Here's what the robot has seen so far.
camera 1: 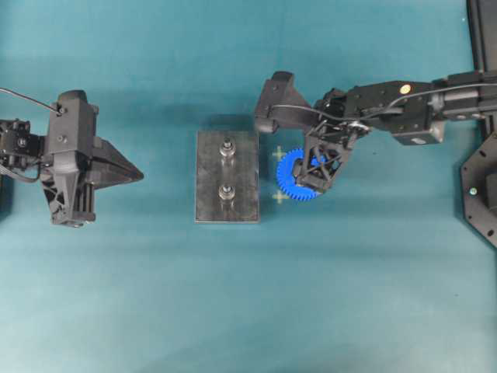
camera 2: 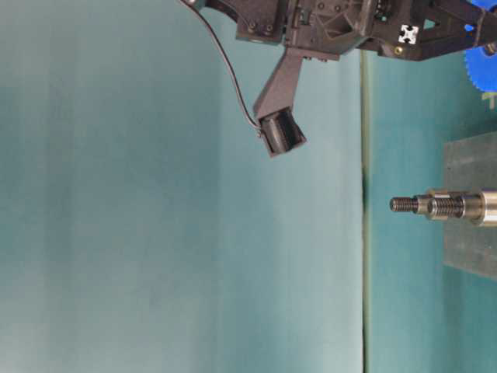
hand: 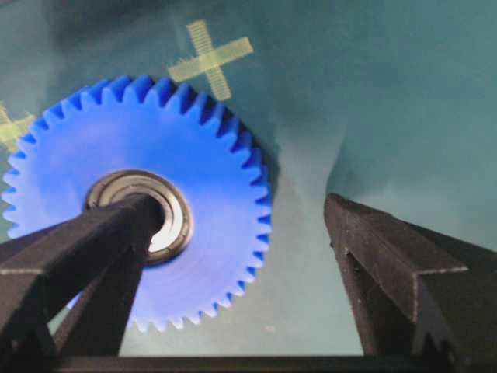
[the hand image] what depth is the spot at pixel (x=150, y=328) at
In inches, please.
7.8 inches

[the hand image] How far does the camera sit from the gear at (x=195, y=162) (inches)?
6.0 inches

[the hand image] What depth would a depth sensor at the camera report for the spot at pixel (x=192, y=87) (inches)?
6.3 inches

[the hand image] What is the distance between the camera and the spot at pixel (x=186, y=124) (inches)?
5.8 inches

